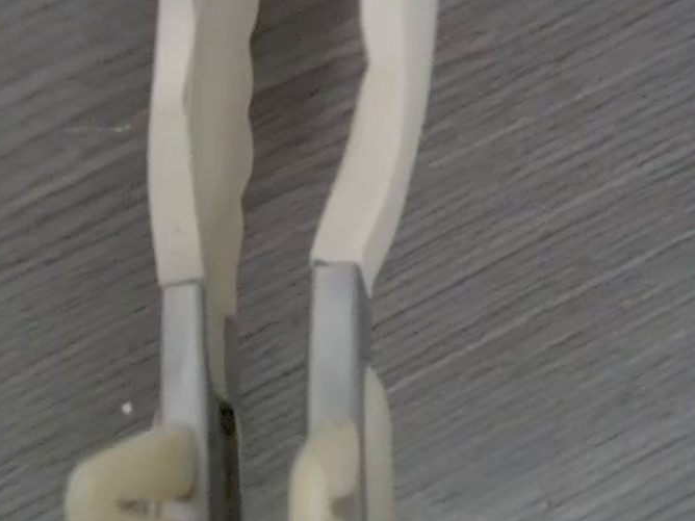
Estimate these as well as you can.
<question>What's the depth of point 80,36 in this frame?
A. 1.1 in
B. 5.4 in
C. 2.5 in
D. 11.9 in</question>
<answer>B.</answer>
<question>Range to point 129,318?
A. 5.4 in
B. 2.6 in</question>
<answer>A.</answer>
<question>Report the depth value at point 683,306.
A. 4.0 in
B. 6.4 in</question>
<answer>B.</answer>
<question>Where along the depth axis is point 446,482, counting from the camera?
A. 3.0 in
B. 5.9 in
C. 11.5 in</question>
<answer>B.</answer>
